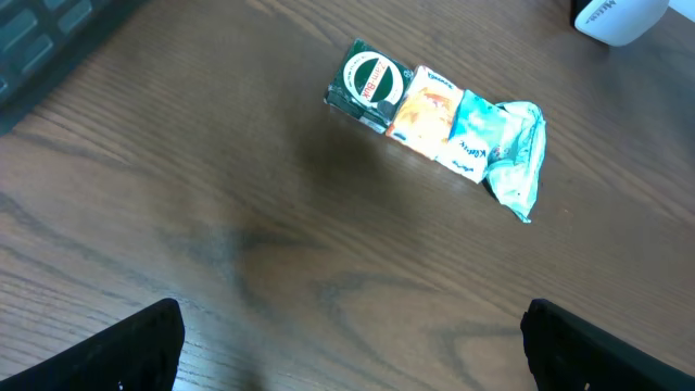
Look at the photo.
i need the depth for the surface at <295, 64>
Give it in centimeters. About 31.5cm
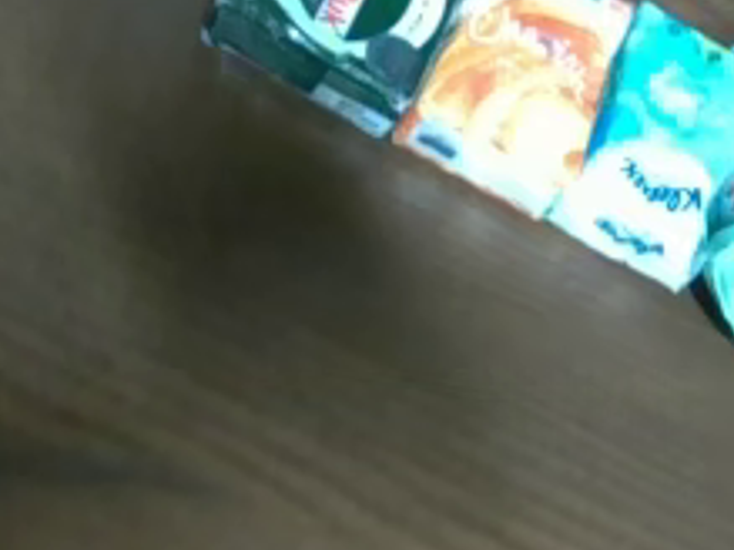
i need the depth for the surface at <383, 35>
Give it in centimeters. About 30.8cm
